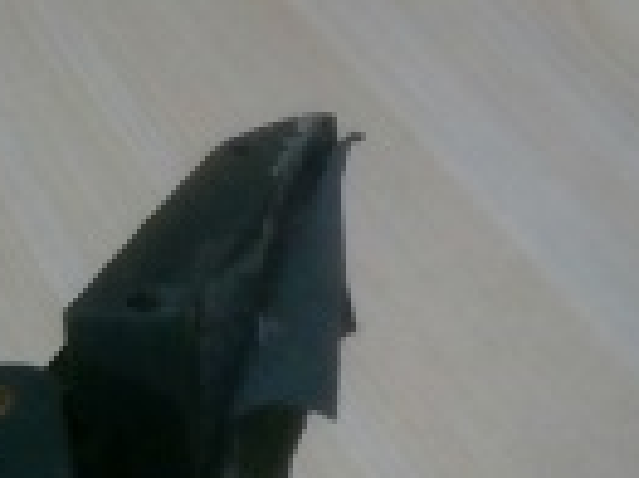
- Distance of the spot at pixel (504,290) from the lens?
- 21.1 centimetres
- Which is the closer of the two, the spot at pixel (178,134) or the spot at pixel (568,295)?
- the spot at pixel (568,295)
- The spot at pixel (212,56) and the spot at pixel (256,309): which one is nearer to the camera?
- the spot at pixel (256,309)
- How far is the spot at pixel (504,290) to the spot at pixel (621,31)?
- 7.2 centimetres
